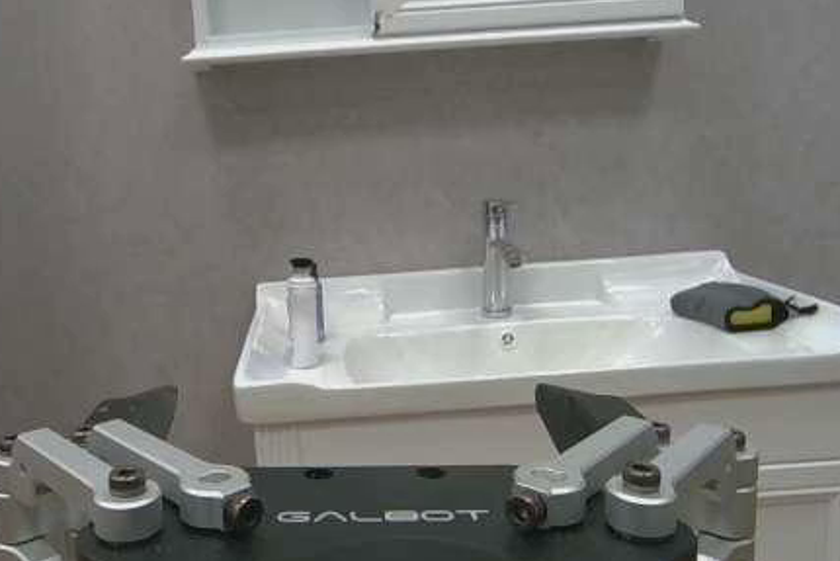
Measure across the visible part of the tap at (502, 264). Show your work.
Physical size ≈ 19.0 cm
Edge pixels: (501, 317), (504, 202)
Apparent size = √((504 − 501)² + (317 − 202)²) = 115 px
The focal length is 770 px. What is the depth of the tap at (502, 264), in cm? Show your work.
Distance = focal length × physical size / apparent size = 770 × 19.0 / 115 = 127.2 cm
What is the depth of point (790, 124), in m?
1.295
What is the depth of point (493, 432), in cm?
88.4
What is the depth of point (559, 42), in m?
1.273
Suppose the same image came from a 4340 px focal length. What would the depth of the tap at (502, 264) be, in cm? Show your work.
Distance = focal length × physical size / apparent size = 4340 × 19.0 / 115 = 717.0 cm
